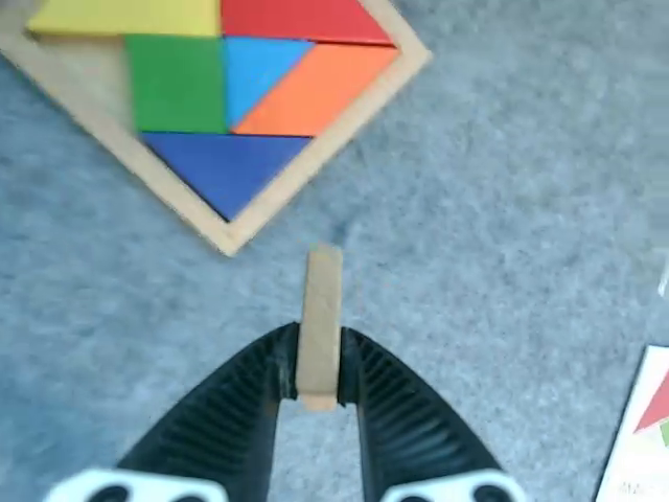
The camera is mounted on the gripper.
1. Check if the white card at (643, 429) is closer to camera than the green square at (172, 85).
No.
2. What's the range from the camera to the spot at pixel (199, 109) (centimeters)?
18.6cm.
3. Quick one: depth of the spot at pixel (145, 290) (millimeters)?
208mm.
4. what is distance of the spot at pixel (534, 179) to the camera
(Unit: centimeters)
22.0cm.
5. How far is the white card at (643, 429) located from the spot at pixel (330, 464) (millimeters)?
169mm.
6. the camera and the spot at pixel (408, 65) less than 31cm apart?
Yes.
